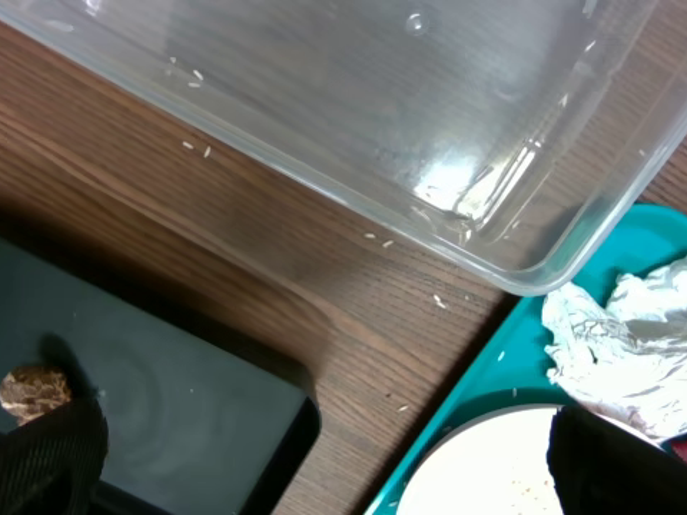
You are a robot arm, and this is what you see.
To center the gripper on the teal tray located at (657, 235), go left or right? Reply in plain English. Right for the teal tray located at (657, 235).
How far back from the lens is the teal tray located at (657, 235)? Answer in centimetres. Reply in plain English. Somewhere near 26.4 cm.
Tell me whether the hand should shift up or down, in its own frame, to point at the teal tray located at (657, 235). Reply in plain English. Go down.
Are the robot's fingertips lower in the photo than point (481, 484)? No.
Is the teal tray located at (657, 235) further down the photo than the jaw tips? No.
